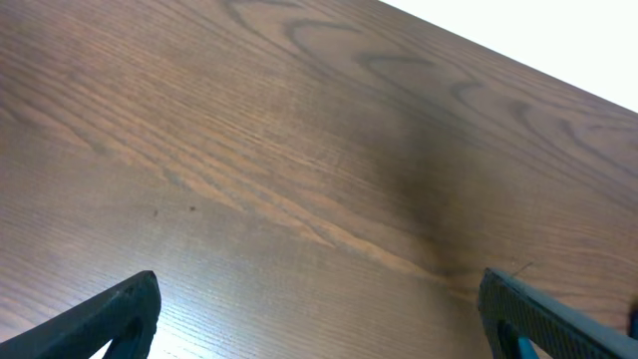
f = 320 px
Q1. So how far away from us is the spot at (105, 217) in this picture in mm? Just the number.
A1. 336

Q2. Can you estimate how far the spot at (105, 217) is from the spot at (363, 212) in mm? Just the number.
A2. 279

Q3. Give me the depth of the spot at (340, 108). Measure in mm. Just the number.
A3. 409

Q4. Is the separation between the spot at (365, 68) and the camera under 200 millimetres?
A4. No

